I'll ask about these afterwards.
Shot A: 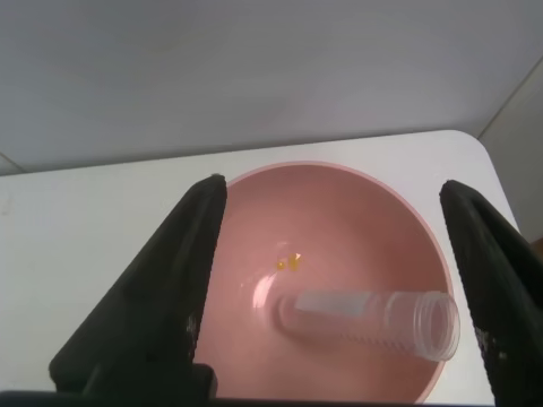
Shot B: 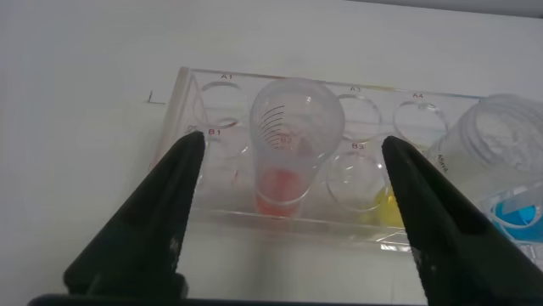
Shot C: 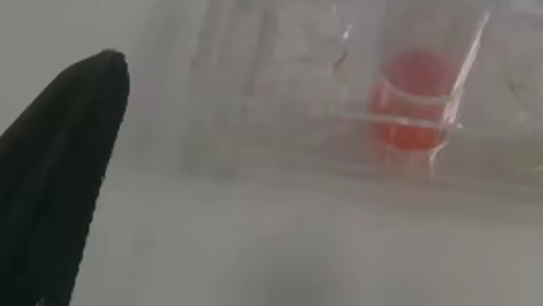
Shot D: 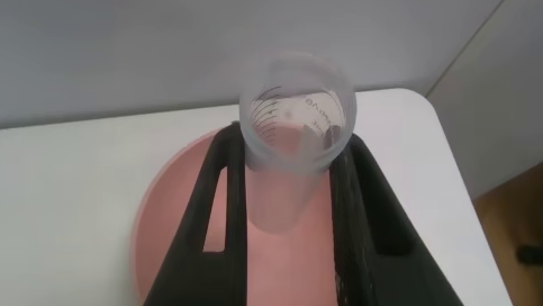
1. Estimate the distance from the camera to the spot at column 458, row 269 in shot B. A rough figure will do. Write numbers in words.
seven centimetres
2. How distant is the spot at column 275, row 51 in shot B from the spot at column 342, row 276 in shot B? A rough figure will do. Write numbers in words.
twenty centimetres
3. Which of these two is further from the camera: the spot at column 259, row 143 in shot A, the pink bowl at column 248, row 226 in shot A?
the spot at column 259, row 143 in shot A
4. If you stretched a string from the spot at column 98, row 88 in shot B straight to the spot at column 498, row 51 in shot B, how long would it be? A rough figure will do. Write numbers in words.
thirty-eight centimetres
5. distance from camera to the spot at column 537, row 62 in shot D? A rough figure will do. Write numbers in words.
thirty-five centimetres
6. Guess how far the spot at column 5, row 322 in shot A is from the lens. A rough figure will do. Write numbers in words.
twenty-six centimetres
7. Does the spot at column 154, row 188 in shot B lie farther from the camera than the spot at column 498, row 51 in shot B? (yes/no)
no
